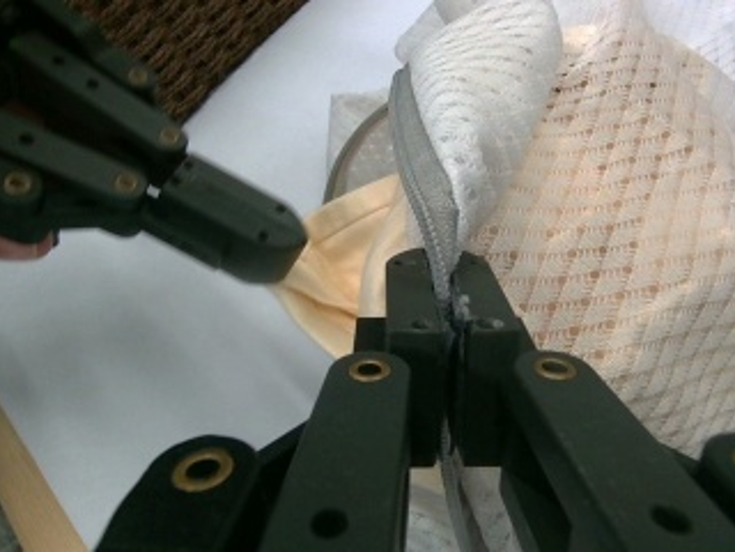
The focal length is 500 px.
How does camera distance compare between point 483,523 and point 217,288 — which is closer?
point 483,523

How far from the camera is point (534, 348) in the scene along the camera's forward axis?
82 mm

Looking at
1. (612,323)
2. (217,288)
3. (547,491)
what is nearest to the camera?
(547,491)

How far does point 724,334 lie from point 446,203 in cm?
9.4

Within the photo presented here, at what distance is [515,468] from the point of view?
74 mm

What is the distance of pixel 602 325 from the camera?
0.129m

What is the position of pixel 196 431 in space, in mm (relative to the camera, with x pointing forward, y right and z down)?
(243, -81, 74)

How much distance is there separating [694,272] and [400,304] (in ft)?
0.304

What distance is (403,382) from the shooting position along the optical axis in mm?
70

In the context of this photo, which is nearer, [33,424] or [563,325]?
[563,325]

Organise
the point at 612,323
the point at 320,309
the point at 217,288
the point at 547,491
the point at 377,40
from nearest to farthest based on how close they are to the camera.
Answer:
the point at 547,491 < the point at 612,323 < the point at 320,309 < the point at 217,288 < the point at 377,40

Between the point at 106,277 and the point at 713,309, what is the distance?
0.320 metres

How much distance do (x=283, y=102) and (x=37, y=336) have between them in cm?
21.3

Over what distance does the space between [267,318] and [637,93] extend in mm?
191

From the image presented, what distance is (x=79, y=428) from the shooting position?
0.891ft

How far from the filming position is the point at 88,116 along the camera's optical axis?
0.150 m

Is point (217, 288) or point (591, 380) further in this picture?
point (217, 288)

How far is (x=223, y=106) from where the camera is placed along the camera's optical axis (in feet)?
1.187

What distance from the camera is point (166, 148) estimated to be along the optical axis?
15.0cm

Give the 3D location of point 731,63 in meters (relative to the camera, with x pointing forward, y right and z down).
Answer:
(0.197, 0.153, -0.089)

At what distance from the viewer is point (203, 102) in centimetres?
37.2

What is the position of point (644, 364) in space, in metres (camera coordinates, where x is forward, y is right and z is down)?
(0.125, 0.073, 0.023)

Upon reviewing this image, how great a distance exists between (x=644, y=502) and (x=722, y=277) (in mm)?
107
